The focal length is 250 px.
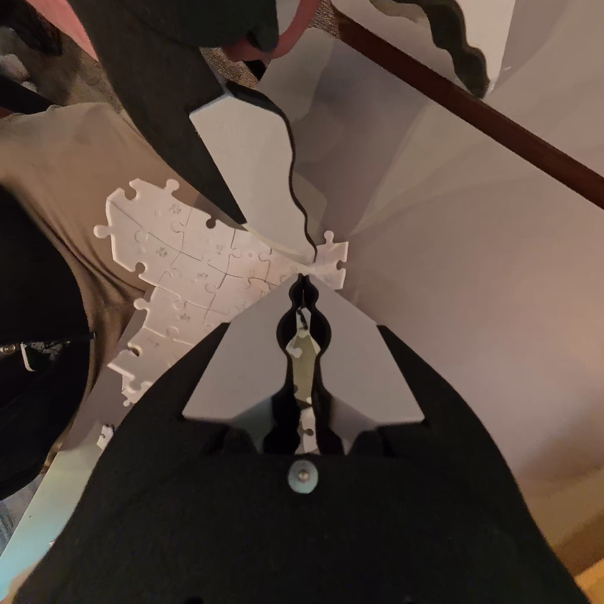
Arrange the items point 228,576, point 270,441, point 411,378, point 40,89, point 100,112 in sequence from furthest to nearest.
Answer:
point 40,89 → point 100,112 → point 270,441 → point 411,378 → point 228,576

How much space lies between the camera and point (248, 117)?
0.076 metres

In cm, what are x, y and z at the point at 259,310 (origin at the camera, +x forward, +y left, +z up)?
(10.2, 1.7, -0.3)

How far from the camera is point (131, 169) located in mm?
265

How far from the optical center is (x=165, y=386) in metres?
0.071

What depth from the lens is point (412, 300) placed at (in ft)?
0.446

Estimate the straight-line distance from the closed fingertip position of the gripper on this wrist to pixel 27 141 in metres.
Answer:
0.355

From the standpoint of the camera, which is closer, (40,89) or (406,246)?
(406,246)

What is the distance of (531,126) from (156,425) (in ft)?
0.621

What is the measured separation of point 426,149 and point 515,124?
0.133ft

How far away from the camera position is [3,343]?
235 mm

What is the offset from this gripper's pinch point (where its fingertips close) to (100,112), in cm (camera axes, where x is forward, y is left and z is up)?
(11.7, 21.5, 18.6)

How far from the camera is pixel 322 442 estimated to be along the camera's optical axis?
163 millimetres

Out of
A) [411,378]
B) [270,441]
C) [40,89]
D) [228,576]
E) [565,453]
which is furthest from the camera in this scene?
[40,89]

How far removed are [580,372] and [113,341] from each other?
436mm

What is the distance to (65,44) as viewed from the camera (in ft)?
4.203

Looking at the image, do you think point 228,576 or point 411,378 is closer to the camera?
point 228,576

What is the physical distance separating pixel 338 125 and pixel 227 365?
0.142m

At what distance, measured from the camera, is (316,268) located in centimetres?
15.2

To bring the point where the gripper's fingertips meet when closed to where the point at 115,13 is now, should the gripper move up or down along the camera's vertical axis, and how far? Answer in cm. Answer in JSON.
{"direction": "up", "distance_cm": 4.6}

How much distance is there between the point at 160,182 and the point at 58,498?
1.381 feet

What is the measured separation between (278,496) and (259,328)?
0.177 ft

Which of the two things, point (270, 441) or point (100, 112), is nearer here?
point (270, 441)

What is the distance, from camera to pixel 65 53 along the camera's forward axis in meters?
1.282

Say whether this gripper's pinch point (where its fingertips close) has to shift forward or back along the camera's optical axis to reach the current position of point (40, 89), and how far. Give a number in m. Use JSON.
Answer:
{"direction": "forward", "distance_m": 1.232}

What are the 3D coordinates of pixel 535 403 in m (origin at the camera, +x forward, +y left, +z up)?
(0.118, -0.109, -0.047)

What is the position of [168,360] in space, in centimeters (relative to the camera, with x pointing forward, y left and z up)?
(13.2, 6.9, -3.1)
